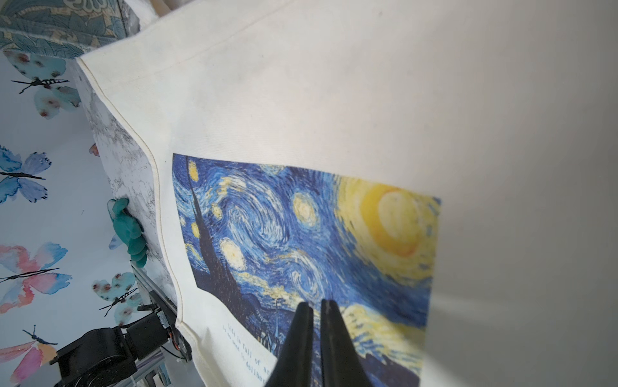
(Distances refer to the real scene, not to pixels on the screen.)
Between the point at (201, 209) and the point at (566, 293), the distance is 204 millimeters.
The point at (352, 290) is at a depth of 109 millimeters.
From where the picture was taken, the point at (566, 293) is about 60 millimeters away.
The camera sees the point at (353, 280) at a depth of 107 millimeters.
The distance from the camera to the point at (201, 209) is 182 millimeters.
